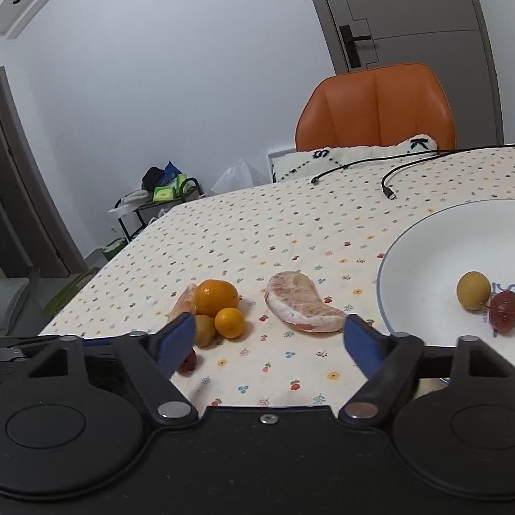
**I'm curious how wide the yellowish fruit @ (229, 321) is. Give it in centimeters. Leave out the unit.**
2.4

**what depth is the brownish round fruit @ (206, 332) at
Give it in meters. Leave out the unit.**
0.246

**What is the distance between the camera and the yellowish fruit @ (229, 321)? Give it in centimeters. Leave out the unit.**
24.5

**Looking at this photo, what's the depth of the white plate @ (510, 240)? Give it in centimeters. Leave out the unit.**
21.5

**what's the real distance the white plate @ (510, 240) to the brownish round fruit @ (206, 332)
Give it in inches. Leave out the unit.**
10.5

